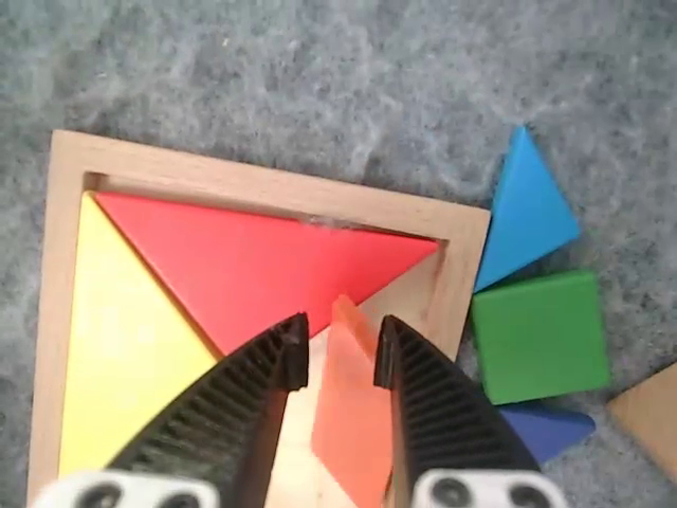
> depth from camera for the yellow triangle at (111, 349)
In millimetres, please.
142 mm
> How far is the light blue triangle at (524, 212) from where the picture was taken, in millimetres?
137 mm
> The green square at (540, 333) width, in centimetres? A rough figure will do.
4 cm
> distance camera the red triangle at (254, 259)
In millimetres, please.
137 mm
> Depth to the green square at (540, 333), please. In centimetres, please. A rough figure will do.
14 cm
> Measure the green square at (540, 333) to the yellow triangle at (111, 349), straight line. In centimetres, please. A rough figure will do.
13 cm
